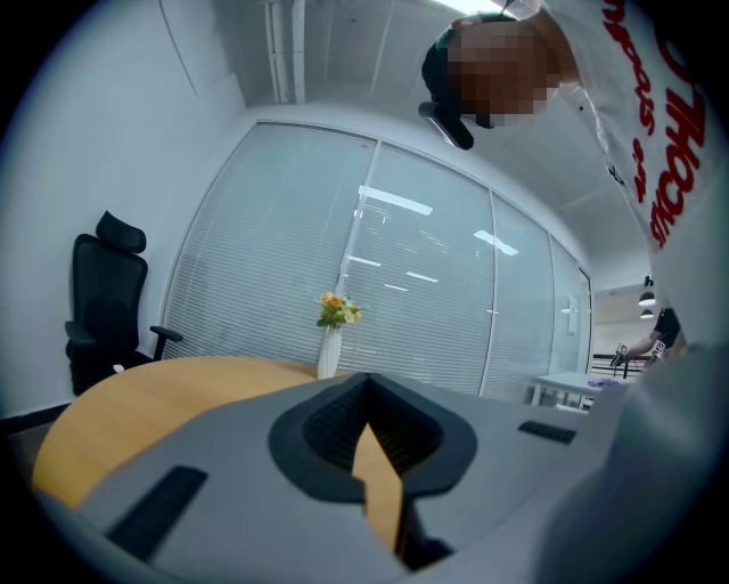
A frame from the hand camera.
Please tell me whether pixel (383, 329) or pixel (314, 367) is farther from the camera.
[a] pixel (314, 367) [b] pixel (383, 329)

[b] pixel (383, 329)

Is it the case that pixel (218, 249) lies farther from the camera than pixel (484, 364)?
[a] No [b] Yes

[a] No

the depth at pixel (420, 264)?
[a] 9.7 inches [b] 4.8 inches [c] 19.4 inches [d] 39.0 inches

[d] 39.0 inches

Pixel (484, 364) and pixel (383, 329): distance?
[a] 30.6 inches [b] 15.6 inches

[a] 30.6 inches

